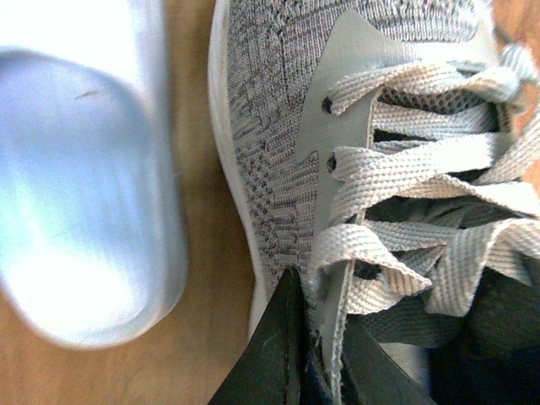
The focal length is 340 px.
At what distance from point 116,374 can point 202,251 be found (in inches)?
3.56

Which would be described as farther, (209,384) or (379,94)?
(209,384)

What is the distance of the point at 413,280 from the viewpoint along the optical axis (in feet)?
0.224

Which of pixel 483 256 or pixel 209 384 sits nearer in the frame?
pixel 483 256

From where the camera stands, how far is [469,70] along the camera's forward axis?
0.073 m

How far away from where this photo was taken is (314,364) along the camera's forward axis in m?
0.067

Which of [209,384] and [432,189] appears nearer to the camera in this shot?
[432,189]

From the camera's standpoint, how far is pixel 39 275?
0.159 meters

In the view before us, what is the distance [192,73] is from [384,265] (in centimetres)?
12.1

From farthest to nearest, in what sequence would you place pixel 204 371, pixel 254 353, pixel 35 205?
pixel 204 371 → pixel 35 205 → pixel 254 353

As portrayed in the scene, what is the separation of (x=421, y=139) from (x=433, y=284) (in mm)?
33

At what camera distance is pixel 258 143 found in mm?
101

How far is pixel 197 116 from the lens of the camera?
15.3 cm

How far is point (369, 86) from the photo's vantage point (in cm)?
6.9

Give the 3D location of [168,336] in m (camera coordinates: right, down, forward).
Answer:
(-0.057, 0.072, 0.187)

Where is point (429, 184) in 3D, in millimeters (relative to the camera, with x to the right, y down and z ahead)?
(34, -5, 72)

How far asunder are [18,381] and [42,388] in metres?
0.013

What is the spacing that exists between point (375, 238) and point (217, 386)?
0.177 meters

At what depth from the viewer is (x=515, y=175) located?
2.90 inches

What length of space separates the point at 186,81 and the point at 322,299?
0.117 meters

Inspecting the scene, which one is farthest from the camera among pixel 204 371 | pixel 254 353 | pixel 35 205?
pixel 204 371

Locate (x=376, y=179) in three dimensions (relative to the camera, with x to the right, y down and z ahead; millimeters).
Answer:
(21, -5, 65)

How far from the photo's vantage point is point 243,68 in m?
0.101
